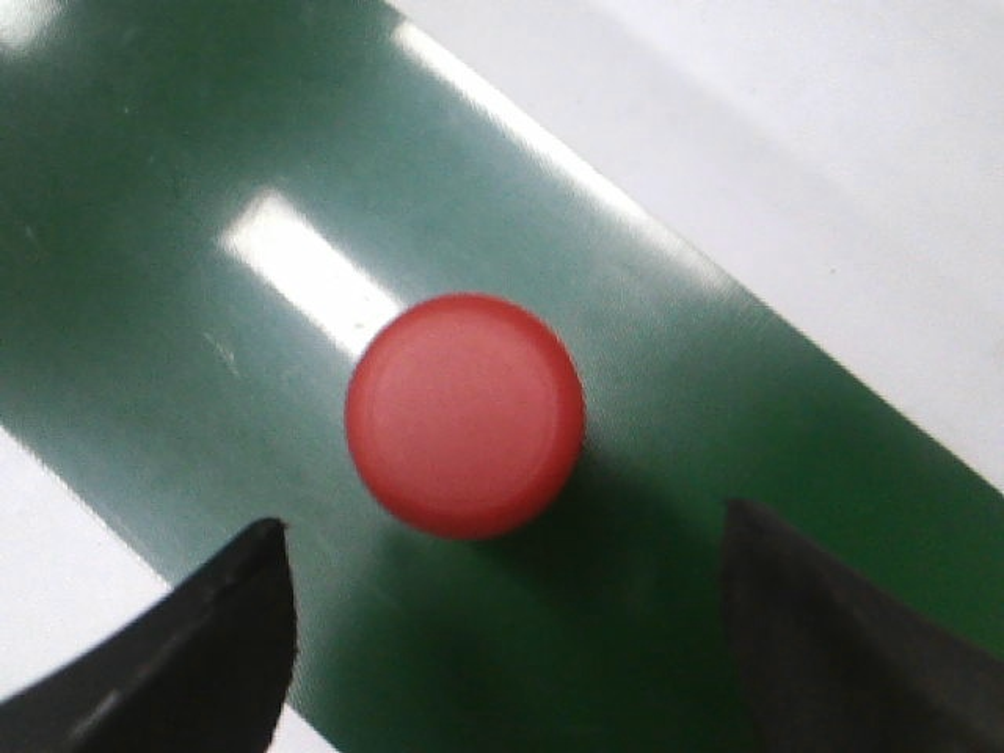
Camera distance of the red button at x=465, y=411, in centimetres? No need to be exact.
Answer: Approximately 12 centimetres
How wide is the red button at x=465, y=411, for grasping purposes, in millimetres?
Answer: Approximately 36 millimetres
